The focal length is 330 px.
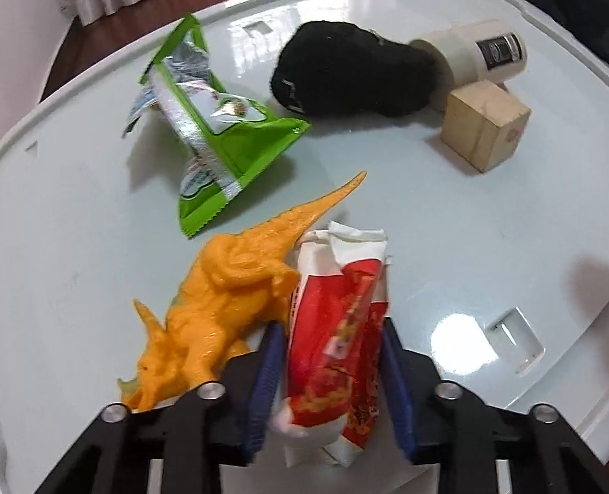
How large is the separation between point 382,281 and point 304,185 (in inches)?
2.99

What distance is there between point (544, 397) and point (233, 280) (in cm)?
13.5

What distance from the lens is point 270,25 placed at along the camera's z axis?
0.23 metres

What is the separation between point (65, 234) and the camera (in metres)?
0.16

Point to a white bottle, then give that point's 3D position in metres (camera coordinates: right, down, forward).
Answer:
(479, 52), at (0.098, -0.114, 0.146)

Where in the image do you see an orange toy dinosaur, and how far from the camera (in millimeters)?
(221, 310), 101 millimeters

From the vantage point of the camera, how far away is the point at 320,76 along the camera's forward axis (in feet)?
0.49

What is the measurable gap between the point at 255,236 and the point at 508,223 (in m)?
0.12

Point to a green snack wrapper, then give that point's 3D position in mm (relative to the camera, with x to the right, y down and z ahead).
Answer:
(216, 143), at (-40, -47, 141)

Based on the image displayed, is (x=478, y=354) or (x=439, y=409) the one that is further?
(x=478, y=354)

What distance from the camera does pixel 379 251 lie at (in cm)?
10.2

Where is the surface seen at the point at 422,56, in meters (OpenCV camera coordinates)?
(0.061, -0.104, 0.148)

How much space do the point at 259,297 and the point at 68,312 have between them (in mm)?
121

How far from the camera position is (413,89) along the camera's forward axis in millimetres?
157

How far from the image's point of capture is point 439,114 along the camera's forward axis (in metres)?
0.18

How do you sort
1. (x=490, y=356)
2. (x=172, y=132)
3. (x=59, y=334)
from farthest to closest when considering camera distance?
1. (x=172, y=132)
2. (x=59, y=334)
3. (x=490, y=356)

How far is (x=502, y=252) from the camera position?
0.13 meters

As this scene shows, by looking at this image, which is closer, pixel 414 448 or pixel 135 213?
pixel 414 448

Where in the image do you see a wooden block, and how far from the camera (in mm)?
(485, 127), 136 mm

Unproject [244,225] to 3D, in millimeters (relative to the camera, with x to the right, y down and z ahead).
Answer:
(-29, -10, 153)

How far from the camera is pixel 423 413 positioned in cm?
6.8
